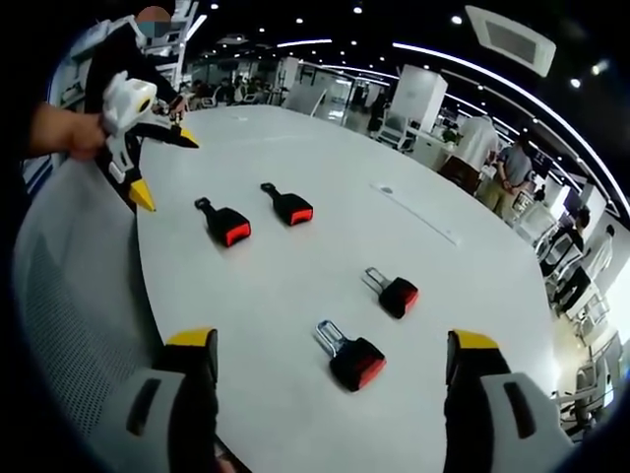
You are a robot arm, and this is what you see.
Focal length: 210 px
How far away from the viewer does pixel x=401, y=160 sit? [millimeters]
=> 909 millimeters.
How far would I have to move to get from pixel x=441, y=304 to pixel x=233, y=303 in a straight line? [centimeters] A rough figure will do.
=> 32 centimeters.
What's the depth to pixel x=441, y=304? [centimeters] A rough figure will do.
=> 30 centimeters.
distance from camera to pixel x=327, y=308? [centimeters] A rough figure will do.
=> 26 centimeters.
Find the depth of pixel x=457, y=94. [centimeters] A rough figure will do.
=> 382 centimeters.
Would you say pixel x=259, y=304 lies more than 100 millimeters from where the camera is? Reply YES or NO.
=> YES.
